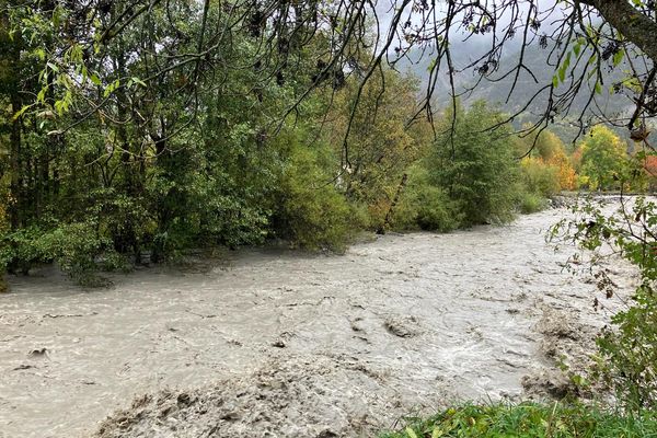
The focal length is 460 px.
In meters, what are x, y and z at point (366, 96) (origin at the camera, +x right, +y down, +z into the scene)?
(1.59, -5.15, 19.27)

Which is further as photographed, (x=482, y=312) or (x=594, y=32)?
(x=482, y=312)

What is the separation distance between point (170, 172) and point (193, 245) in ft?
9.43

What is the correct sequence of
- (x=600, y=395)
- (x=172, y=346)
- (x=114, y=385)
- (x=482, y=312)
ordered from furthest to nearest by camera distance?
(x=482, y=312) > (x=172, y=346) > (x=114, y=385) > (x=600, y=395)

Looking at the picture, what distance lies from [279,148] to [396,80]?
10.1 meters

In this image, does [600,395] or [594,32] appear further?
[600,395]

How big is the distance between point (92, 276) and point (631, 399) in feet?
33.1

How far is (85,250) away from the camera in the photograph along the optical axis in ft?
32.4

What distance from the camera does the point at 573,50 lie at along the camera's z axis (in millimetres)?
1885

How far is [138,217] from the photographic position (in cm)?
1135

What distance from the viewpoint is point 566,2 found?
218 centimetres

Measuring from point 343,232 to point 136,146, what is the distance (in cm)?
767

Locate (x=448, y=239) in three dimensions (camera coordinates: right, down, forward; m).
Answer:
(5.18, 0.88, 19.72)

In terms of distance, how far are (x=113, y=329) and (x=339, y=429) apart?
506 centimetres

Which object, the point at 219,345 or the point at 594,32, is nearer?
the point at 594,32

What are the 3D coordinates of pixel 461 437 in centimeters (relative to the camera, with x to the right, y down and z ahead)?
(78, 128, 267)

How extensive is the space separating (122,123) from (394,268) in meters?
11.9

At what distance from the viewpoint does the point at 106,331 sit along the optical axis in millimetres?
7734

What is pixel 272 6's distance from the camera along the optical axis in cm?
210

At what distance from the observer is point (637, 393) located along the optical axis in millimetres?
3625

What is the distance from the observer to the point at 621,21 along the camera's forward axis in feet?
5.09

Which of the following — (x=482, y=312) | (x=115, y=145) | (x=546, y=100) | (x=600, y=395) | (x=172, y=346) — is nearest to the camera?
(x=115, y=145)

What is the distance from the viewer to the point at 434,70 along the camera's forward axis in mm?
2227
